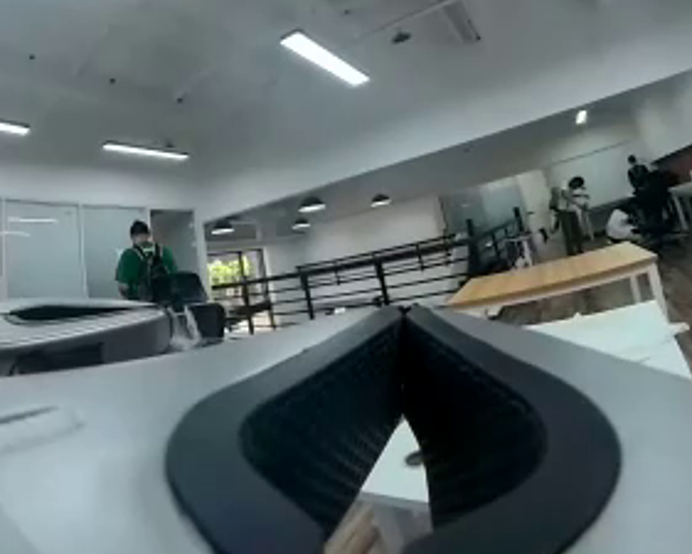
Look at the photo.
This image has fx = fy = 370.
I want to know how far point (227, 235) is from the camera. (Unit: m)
5.299 meters
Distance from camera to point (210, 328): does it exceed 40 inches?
Yes
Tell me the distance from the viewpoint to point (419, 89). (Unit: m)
3.631 meters
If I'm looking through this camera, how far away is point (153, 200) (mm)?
5003 millimeters
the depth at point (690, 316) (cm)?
197.6 centimeters
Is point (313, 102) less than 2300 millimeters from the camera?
No
